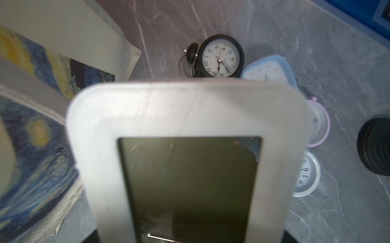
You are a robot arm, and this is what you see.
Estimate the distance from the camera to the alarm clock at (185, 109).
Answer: 4.5 centimetres
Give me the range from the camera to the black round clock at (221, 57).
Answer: 24.6 centimetres
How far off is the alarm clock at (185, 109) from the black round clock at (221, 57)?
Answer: 23.1 centimetres
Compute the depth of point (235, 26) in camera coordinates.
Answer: 29.3 centimetres
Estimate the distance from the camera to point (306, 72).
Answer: 29.7 centimetres
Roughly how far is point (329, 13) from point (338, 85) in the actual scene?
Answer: 15.3 centimetres
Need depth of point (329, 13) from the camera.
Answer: 30.8 centimetres
